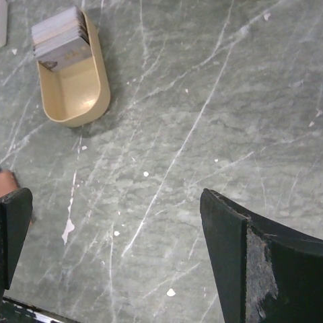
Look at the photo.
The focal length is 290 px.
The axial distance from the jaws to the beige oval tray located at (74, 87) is 325 millimetres.
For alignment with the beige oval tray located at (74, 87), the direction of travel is left.
